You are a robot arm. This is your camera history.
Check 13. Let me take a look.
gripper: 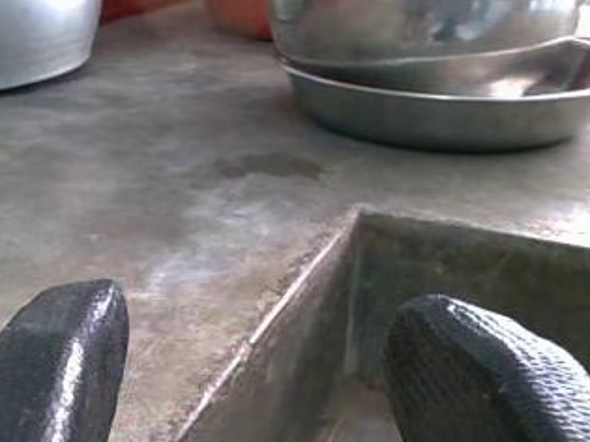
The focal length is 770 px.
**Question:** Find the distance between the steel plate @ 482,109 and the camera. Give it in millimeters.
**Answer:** 325

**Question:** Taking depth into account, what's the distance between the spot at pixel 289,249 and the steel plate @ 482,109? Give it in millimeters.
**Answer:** 121

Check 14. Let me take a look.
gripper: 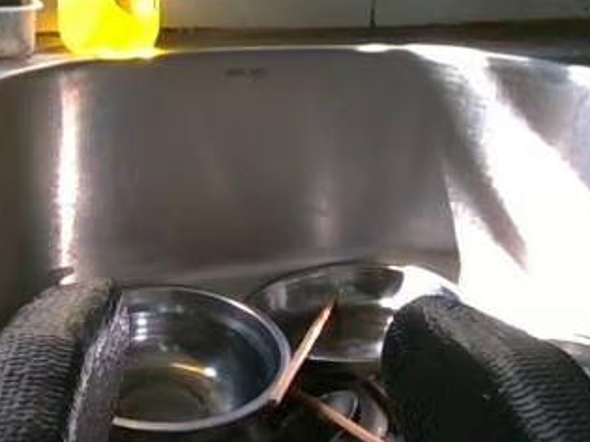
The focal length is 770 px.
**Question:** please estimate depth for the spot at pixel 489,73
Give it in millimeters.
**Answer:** 582

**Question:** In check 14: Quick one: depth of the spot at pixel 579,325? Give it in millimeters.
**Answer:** 551

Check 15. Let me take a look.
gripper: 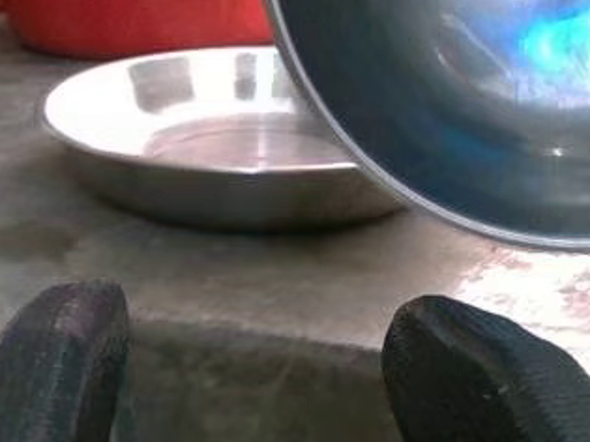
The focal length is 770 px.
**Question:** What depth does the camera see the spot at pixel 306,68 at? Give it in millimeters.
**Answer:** 171

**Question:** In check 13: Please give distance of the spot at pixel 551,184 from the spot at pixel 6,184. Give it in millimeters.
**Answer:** 218

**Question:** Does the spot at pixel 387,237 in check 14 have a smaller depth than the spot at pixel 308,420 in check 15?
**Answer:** no

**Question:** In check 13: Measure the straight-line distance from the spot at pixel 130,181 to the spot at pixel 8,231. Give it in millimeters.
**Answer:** 62

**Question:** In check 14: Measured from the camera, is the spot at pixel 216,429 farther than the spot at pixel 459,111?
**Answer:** no

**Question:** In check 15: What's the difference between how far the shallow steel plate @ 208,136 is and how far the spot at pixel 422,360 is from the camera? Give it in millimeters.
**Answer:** 247

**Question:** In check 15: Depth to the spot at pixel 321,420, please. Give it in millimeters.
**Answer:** 202

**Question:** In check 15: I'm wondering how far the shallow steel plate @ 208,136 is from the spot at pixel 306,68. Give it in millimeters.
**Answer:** 175

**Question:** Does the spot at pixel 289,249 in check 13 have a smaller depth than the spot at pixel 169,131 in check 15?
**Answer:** yes

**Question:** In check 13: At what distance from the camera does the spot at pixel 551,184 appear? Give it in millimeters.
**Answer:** 316

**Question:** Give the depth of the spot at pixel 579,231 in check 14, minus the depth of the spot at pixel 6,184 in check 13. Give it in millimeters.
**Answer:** 263

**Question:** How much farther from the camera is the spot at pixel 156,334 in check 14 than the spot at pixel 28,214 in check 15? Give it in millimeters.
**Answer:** 256

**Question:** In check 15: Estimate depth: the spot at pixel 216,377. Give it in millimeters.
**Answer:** 202

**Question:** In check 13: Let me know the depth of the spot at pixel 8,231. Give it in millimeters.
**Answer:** 253

